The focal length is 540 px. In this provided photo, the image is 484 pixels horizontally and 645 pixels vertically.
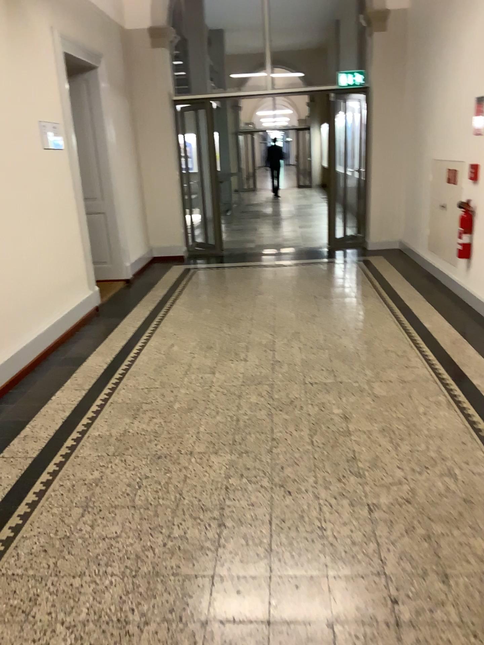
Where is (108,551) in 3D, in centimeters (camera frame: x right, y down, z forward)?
(-51, 88, 206)

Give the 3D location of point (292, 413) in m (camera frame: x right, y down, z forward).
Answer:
(0.28, 0.53, 3.06)

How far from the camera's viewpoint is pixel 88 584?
1907mm

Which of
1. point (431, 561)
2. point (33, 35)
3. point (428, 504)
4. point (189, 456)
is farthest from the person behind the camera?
point (33, 35)

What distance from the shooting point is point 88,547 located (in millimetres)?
2090

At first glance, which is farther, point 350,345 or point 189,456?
point 350,345

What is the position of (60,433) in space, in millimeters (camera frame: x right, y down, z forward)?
(-1003, 620, 2963)

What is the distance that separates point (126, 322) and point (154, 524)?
289 cm

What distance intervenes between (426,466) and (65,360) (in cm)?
273

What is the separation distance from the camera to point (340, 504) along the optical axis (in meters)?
2.26

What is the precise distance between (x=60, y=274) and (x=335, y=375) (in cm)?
250

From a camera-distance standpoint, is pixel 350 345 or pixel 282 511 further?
pixel 350 345

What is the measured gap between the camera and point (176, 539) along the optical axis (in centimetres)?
210

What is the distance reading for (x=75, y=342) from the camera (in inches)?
175

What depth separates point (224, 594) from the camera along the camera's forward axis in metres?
1.83

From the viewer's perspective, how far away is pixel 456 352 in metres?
3.73

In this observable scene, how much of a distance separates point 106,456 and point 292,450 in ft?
3.08

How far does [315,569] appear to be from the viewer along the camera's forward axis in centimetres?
192

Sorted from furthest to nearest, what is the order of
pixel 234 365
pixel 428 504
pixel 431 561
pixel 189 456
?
pixel 234 365 > pixel 189 456 > pixel 428 504 > pixel 431 561

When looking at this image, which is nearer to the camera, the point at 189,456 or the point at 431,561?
the point at 431,561

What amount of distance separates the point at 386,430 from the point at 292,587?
1.17 meters

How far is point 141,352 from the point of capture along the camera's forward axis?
4129mm

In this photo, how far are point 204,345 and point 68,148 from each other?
7.30 ft
